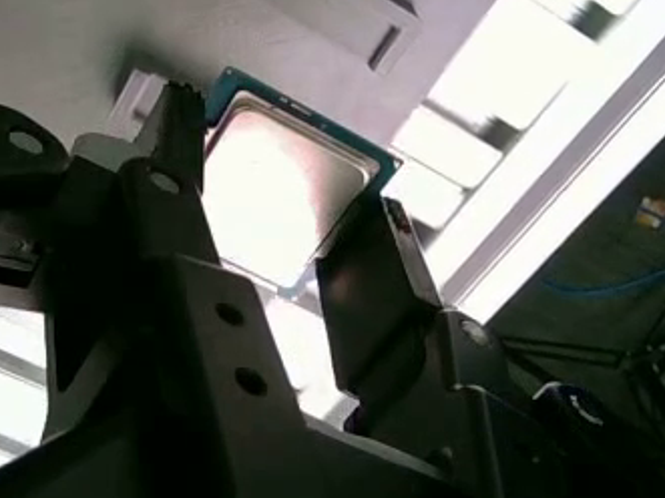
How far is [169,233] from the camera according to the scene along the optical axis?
99 mm

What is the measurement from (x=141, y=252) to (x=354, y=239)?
2.62 inches

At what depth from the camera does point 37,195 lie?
0.338ft

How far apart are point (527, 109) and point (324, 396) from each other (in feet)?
0.409

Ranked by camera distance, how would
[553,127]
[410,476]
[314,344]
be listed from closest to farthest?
[410,476], [553,127], [314,344]

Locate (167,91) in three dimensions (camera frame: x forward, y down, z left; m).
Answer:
(0.141, -0.029, 0.030)

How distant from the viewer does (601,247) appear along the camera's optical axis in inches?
51.51

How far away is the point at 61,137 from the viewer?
22.3 cm

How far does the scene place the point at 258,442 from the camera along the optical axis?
0.241ft

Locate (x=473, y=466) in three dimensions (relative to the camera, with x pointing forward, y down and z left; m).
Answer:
(0.092, 0.024, -0.015)

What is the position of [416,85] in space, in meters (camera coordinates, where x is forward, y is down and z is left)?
(0.226, -0.046, -0.023)

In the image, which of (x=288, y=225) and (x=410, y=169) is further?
(x=410, y=169)

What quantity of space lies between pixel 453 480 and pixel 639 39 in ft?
0.587

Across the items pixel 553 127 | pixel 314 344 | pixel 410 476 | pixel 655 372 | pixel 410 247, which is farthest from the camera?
pixel 655 372

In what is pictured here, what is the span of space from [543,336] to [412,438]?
4.387 ft

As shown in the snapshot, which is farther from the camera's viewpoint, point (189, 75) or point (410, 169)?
point (410, 169)

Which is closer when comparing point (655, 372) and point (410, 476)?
point (410, 476)

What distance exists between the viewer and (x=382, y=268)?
0.469 feet

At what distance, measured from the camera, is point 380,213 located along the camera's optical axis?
0.490 feet

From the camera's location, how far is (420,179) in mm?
251

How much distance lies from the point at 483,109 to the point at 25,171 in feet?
0.545

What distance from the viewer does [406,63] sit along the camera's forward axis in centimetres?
22.2
